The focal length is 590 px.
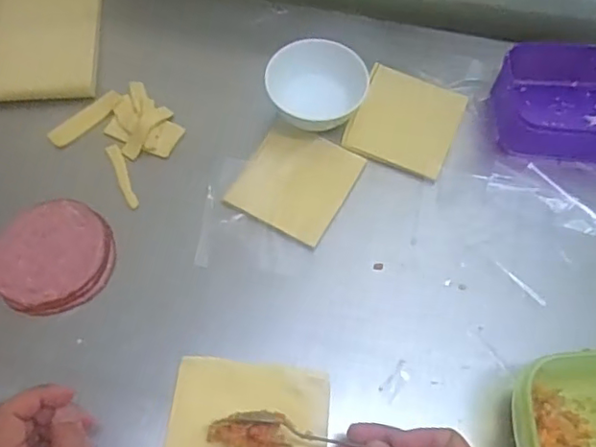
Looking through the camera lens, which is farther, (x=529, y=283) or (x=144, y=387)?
(x=529, y=283)

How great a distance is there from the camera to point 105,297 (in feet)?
1.699

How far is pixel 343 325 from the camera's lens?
1.688ft

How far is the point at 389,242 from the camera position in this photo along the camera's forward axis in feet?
1.807

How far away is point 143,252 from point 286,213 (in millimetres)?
136

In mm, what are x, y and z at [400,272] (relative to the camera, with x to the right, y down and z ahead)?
(94, 45, 537)

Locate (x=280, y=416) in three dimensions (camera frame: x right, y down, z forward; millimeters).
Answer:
(-13, 147, 445)

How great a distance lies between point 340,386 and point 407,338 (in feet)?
0.237

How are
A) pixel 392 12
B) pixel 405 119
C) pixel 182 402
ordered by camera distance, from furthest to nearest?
1. pixel 392 12
2. pixel 405 119
3. pixel 182 402

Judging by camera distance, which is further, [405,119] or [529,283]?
[405,119]

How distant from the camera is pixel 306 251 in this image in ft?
1.779

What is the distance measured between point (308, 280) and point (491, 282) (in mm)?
168

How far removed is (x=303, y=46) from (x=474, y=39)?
21.1 cm

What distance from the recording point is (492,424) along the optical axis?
1.603 feet

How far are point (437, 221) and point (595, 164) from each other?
0.188 meters

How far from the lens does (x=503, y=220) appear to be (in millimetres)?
566

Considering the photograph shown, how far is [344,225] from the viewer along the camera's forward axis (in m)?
0.555

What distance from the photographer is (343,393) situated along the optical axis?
49.1 cm

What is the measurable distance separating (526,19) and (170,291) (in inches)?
19.48

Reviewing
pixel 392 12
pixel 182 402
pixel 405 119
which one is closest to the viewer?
pixel 182 402

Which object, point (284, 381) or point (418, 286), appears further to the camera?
point (418, 286)

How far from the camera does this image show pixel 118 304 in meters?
0.514

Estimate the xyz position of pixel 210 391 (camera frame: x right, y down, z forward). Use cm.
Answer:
(-7.0, 13.5, 47.0)
